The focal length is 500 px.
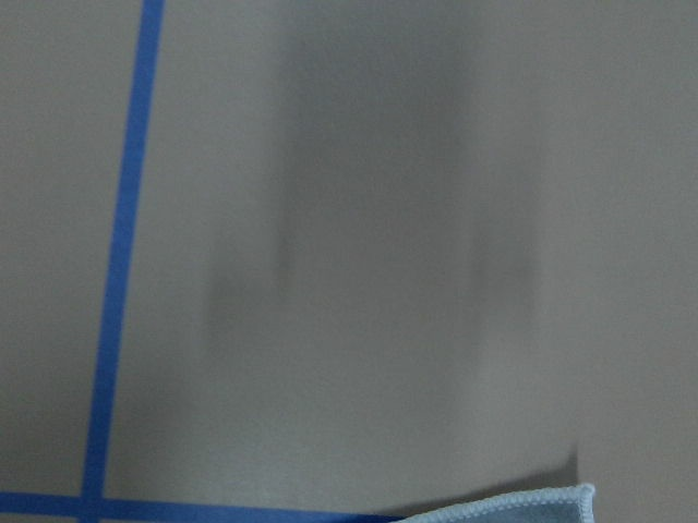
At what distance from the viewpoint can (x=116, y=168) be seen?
221mm

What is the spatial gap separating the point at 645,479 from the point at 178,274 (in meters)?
0.227

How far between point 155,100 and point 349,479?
18.8 centimetres

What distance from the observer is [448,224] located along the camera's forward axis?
22.1cm

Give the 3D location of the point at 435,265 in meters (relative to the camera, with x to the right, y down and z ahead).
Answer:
(0.037, 0.002, 0.220)

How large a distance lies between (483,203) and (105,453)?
19.7 cm

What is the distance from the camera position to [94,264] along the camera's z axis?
219mm

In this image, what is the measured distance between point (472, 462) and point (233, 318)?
0.123 meters

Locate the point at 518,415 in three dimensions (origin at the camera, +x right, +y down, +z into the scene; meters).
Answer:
(0.075, 0.069, 0.225)

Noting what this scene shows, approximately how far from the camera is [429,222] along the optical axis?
0.221 metres

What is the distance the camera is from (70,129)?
0.221 meters

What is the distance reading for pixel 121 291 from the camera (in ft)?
0.719

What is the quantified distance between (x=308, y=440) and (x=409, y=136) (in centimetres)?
14.2

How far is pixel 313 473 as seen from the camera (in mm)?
221

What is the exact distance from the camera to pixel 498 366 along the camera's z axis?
22.4 cm

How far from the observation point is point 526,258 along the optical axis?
0.225 meters

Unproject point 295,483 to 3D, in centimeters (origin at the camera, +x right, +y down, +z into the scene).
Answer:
(-2.4, 9.8, 22.0)

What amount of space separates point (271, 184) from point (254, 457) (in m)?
0.119
